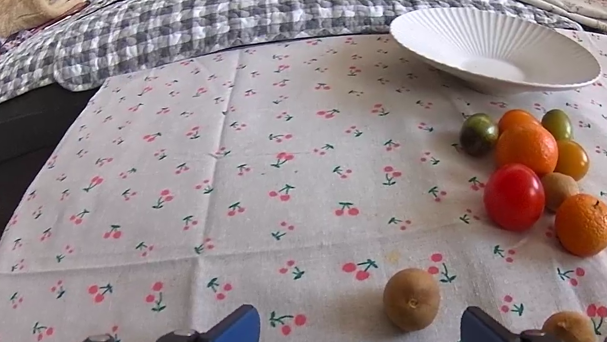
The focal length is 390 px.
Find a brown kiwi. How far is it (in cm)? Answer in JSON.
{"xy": [411, 292], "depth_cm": 16.9}
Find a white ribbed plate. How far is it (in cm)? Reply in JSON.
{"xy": [502, 54], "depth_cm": 38.8}
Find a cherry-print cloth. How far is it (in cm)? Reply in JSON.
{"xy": [280, 177], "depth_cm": 25.7}
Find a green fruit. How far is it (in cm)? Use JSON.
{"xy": [478, 132], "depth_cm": 25.7}
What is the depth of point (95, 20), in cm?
40.5
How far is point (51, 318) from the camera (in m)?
0.174
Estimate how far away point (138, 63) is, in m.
0.405
